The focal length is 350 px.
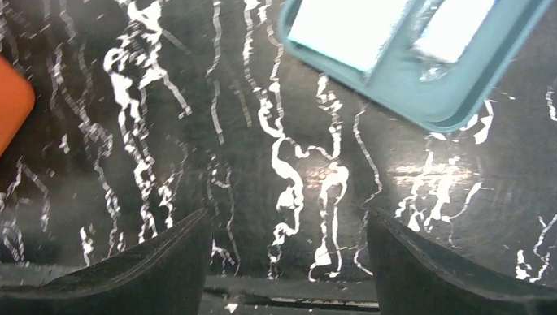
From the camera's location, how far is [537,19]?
0.745ft

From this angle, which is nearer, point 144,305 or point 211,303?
point 144,305

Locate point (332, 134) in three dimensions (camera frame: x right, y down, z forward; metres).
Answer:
(0.045, -0.019, 0.294)

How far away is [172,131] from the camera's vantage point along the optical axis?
0.322 m

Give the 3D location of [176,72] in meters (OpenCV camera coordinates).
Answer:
(-0.088, -0.073, 0.311)

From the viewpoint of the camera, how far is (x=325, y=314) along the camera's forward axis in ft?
1.076

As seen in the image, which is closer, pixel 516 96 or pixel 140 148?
pixel 516 96

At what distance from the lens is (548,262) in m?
0.276

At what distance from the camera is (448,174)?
0.280 metres

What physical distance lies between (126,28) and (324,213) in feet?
0.773

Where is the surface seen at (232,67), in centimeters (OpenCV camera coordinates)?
(-3.8, -7.5, 30.1)

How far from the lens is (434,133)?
0.277m

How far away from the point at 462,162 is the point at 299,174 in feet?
0.436

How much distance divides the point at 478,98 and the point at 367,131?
84 mm

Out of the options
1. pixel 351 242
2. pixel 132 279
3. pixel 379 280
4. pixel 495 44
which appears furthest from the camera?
pixel 351 242

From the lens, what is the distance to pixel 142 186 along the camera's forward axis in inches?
13.35

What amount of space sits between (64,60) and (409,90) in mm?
305

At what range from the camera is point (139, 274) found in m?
0.080

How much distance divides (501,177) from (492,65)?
0.292ft

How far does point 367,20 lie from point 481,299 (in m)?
0.249

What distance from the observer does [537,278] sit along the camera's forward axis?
0.917 feet

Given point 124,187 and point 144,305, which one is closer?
point 144,305

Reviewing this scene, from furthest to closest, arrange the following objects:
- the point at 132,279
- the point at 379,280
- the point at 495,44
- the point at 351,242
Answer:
1. the point at 351,242
2. the point at 495,44
3. the point at 379,280
4. the point at 132,279
